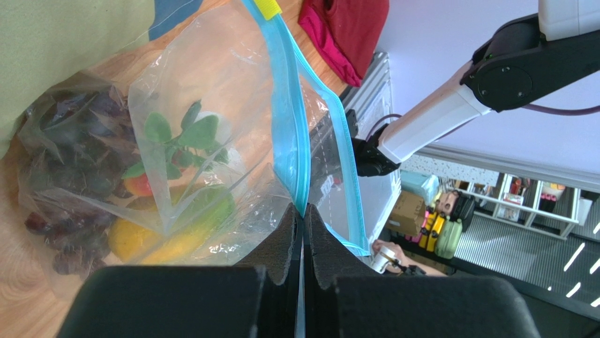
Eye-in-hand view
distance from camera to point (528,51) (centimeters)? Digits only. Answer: 30.1
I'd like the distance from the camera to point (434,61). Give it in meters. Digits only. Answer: 0.717
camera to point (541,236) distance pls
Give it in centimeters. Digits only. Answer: 361.9
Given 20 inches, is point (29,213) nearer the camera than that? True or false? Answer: True
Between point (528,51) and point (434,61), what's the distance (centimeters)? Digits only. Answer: 44.7
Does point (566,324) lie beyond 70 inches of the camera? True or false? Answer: True
